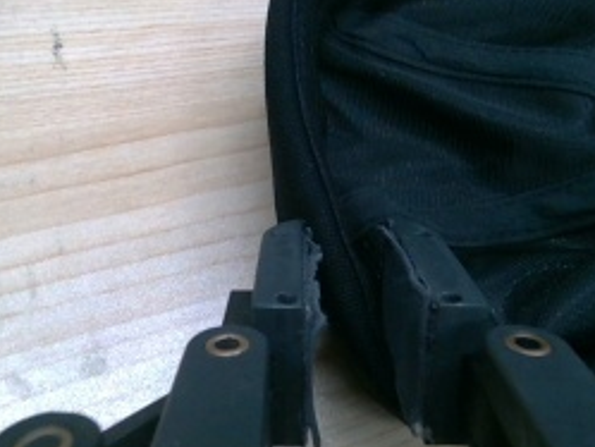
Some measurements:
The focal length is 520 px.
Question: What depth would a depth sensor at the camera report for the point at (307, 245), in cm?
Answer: 9.6

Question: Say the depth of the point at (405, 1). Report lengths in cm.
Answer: 17.0

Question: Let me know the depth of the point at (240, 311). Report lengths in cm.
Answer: 8.5

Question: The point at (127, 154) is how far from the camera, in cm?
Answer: 14.5

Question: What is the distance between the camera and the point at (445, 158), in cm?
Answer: 14.5

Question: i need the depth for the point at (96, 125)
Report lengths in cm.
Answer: 14.8

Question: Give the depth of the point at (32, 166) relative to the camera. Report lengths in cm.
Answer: 13.9

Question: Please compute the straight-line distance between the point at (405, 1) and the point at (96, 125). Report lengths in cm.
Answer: 10.5

